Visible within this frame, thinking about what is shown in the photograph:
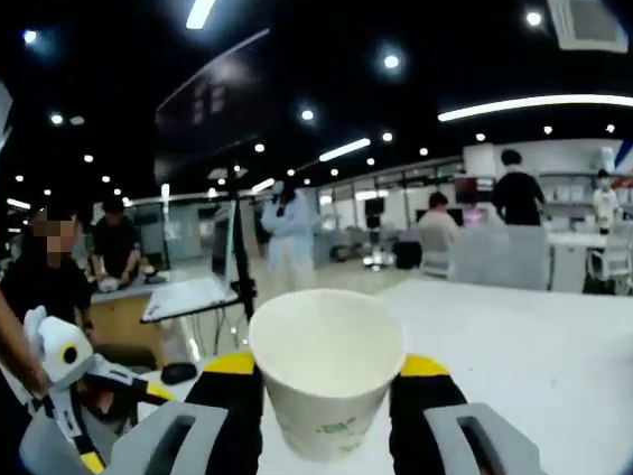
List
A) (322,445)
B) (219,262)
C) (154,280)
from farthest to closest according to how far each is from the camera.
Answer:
(154,280)
(219,262)
(322,445)

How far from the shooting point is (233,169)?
69.7 centimetres

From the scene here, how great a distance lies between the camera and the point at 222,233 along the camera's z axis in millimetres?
663

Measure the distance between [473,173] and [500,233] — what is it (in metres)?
4.360

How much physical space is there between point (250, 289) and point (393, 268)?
14.497 feet

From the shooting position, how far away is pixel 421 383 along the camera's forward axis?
71 mm

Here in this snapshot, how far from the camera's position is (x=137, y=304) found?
4.505 ft

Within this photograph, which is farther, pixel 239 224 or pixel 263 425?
pixel 239 224

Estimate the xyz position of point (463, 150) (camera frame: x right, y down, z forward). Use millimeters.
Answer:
(3159, -1932, 4211)

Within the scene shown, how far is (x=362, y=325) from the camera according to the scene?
9.7 centimetres

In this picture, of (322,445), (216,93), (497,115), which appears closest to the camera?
(322,445)

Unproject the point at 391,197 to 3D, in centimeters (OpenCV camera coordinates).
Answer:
(181.9, -98.0, 554.0)

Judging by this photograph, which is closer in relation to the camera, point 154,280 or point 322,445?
point 322,445

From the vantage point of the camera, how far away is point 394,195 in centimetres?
549.7

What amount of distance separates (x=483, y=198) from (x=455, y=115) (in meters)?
1.345

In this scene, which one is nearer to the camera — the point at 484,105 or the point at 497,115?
the point at 484,105

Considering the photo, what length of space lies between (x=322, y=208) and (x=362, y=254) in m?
1.508

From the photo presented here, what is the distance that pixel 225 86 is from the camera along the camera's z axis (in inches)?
20.72

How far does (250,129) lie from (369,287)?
11.701 feet

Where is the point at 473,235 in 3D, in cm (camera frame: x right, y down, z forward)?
(70.4, -1.5, 90.4)

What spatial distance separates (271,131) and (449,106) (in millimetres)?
3753

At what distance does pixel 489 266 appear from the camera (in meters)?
0.828

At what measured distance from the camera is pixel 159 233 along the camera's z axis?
5.038 metres
